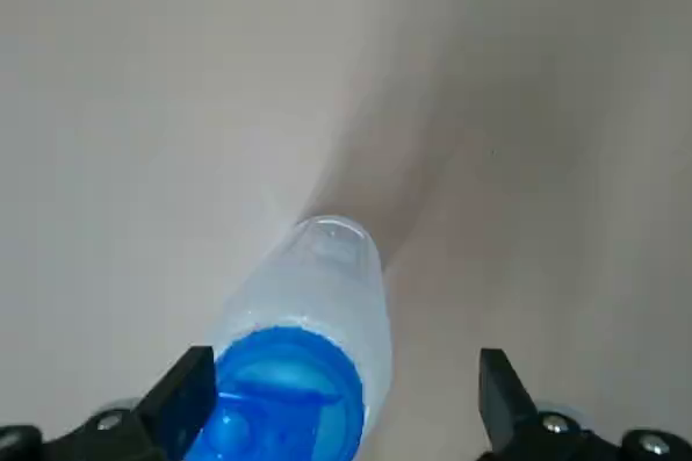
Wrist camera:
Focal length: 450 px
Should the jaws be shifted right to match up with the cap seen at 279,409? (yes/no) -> no
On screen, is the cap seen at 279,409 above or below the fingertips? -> below
